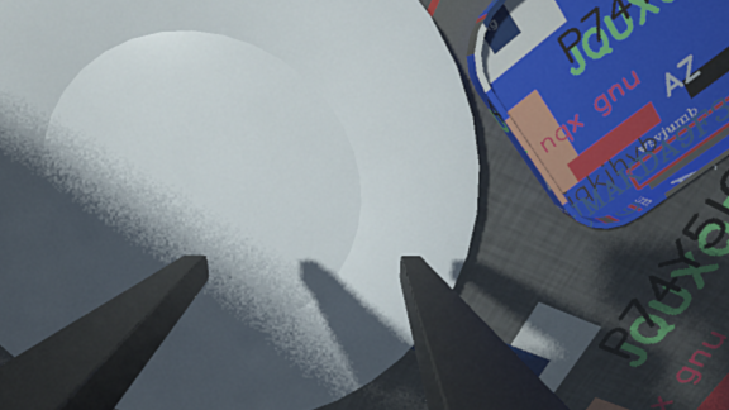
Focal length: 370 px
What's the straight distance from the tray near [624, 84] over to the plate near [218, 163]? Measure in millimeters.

194 mm

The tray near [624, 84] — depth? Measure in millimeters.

172 mm

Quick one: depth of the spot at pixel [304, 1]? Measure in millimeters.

148 mm

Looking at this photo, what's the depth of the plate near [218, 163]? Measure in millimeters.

173 mm

